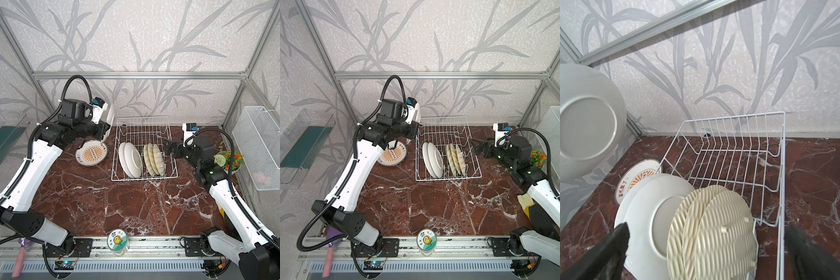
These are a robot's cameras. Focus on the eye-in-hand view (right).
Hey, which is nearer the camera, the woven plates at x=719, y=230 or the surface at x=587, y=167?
The woven plates at x=719, y=230.
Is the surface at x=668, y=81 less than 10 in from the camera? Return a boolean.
False
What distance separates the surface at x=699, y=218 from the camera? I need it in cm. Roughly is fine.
About 27 cm.
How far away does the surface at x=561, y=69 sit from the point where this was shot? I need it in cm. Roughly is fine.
About 25 cm.
